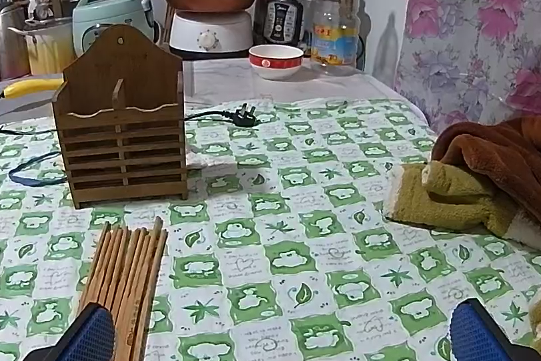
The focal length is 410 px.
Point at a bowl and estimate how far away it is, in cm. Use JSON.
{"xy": [273, 61], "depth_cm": 83.7}
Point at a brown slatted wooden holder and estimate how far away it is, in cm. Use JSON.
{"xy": [124, 151], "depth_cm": 42.7}
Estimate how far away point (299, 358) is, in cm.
30.1
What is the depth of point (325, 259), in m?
0.400
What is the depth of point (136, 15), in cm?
91.2
